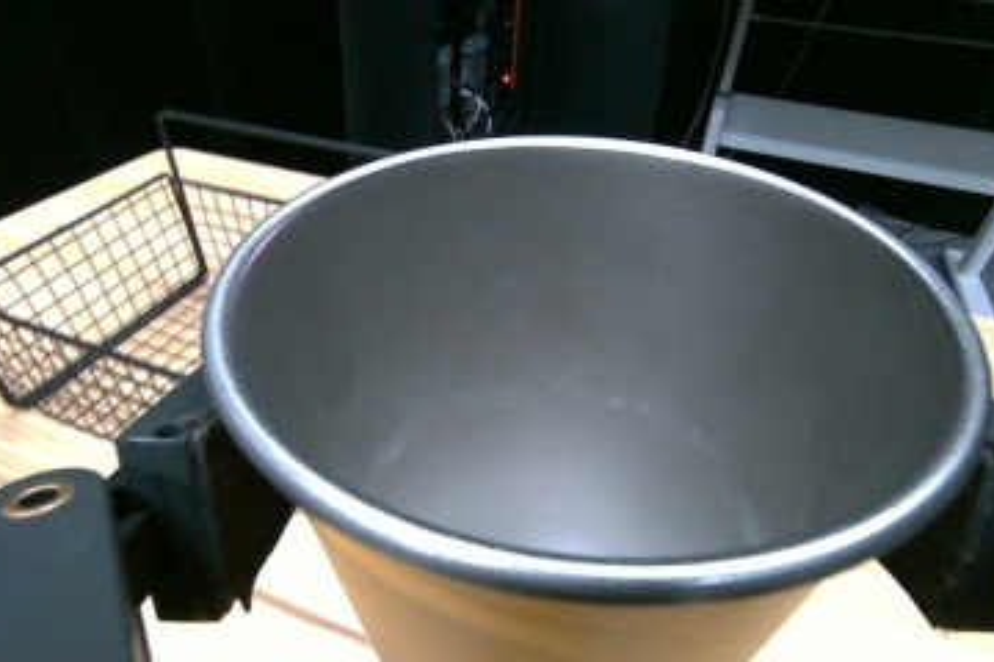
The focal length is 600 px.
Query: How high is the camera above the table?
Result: 23.9 cm
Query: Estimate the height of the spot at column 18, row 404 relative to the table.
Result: 0.0 cm
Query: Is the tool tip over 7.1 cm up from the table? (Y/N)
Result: Y
